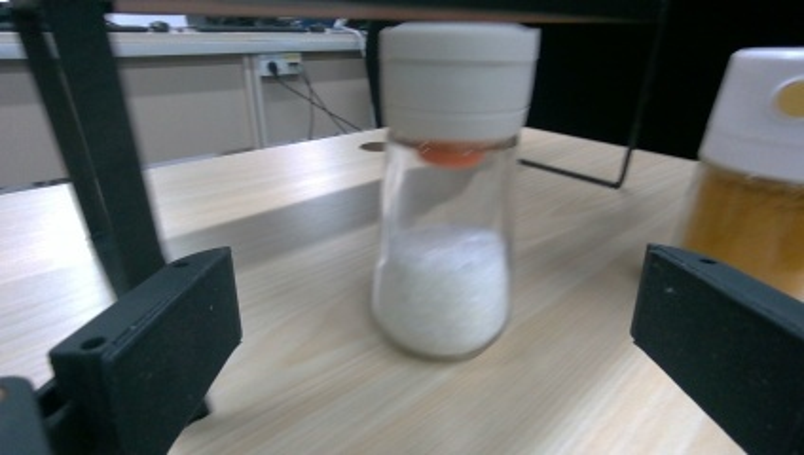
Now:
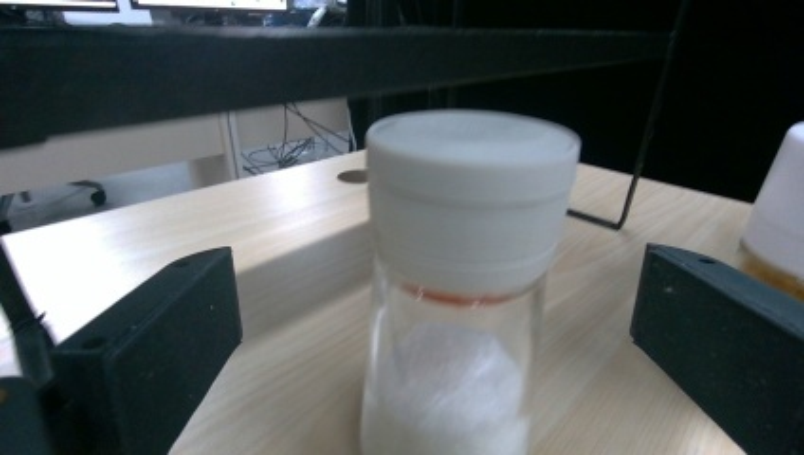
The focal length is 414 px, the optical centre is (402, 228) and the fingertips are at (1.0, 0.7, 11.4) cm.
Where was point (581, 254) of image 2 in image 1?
[578, 205]
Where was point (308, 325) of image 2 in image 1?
[329, 245]
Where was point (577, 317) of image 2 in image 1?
[569, 246]
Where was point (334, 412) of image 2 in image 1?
[352, 298]
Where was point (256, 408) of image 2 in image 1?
[285, 295]
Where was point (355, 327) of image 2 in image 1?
[370, 247]
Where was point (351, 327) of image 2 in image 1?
[367, 247]
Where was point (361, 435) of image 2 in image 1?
[373, 304]
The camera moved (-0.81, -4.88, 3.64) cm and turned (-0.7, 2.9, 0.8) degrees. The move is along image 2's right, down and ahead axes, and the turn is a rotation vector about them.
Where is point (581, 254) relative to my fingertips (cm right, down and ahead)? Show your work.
Same point in image 1: (578, 205)
Lens distortion: small
Corrected for the turn = (578, 205) rotated by (0.7, -2.9, -0.8) degrees = (554, 198)
Shift in y = 198 - 254 = -56 px
Pixels from centre = 198 - 228 = -30 px
Depth = (focal length * move down - pixels from centre * move ahead) / shift = (414 * (-4.88) - (-30) * 3.64) / (-56) = (-2020.32 - (-109.2)) / (-56) = -1911.12 / (-56) = 34.1 cm
Right of the camera ~ 14.9 cm
Down from the camera ~ 2.2 cm
Offset = (right, down, depth) - fingertips = (14.9, 2.2, 34.1) - (1.0, 0.7, 11.4) = (13.9, 1.5, 22.7) cm
Would the fingertips close on that exact spot? no
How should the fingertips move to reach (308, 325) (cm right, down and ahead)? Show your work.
Same point in image 1: (329, 245)
Lens distortion: small
Corrected for the turn = (329, 245) rotated by (0.7, -2.9, -0.8) degrees = (307, 241)
Shift in y = 241 - 325 = -84 px
Pixels from centre = 241 - 228 = 13 px
Depth = (focal length * move down - pixels from centre * move ahead) / shift = (414 * (-4.88) - 13 * 3.64) / (-84) = (-2020.32 - 47.32) / (-84) = -2067.64 / (-84) = 24.6 cm
Right of the camera = (x - centre x) * depth / focal length = (308 - 402) * 24.6 / 414 = -5.6 cm
Down from the camera = (y - centre y) * depth / focal length = (325 - 228) * 24.6 / 414 = 5.8 cm
Offset = (right, down, depth) - fingertips = (-5.6, 5.8, 24.6) - (1.0, 0.7, 11.4) = (-6.6, 5.1, 13.2) cm
Would the fingertips close on that exact spot? no
